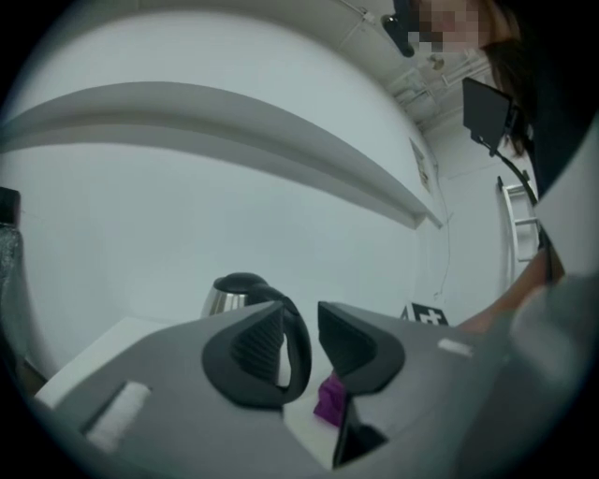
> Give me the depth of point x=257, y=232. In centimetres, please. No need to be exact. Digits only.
40
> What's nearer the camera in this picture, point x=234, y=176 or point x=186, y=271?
point x=186, y=271
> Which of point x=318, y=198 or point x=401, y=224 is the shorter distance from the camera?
point x=318, y=198
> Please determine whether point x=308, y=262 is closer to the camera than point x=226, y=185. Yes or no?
no
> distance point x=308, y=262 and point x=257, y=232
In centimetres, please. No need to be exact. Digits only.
19
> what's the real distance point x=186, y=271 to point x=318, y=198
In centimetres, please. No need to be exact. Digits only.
48
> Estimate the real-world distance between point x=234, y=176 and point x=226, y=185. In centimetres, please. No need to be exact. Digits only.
4
